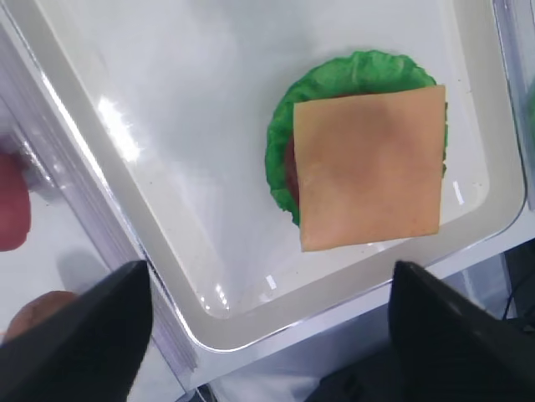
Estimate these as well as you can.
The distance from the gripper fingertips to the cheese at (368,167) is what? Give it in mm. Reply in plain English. My estimate: 132 millimeters.
